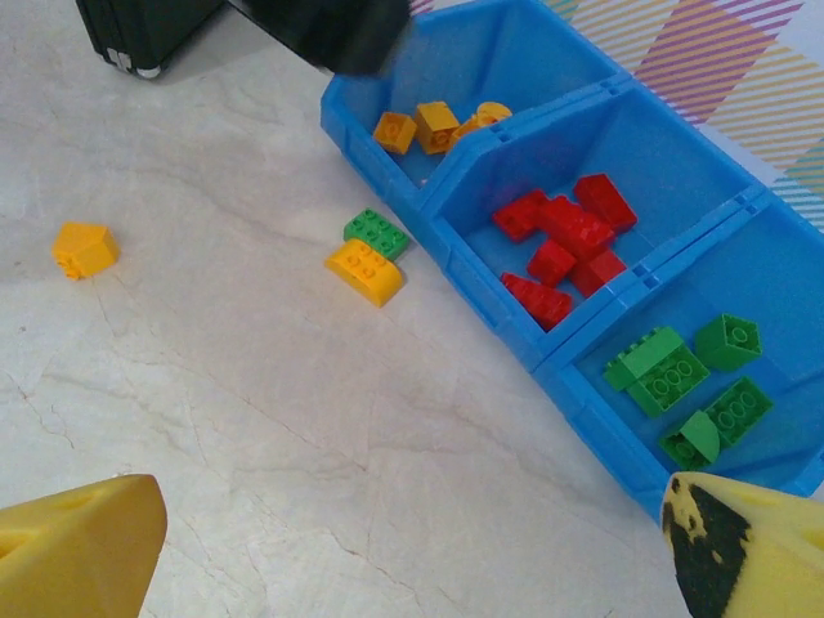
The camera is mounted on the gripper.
How far across, left or right, is the orange brick from the jaws?
left: 9.7 inches
find the forward offset of the orange brick from the fingertips along the tool axis
~11.3 inches
